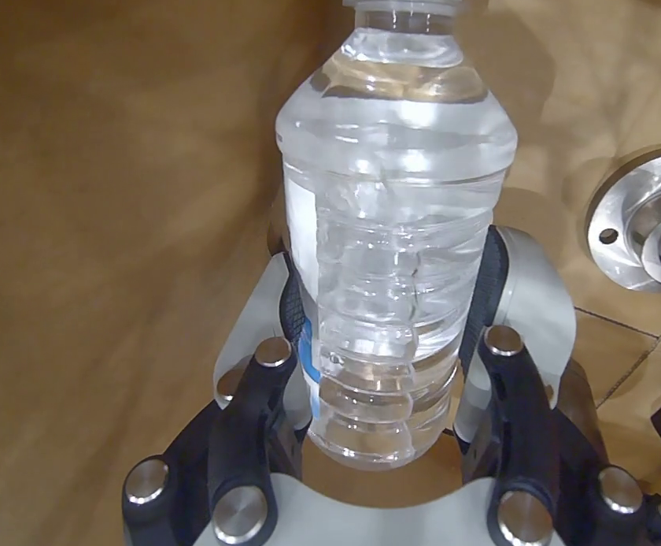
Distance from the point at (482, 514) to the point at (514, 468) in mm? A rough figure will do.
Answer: 10 millimeters.
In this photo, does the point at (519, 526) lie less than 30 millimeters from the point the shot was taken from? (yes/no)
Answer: No.
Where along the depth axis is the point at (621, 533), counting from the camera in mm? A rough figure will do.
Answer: 71 millimeters.
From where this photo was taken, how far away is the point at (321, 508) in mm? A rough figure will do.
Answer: 79 millimeters.
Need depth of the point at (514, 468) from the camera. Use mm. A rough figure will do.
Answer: 75 millimeters.
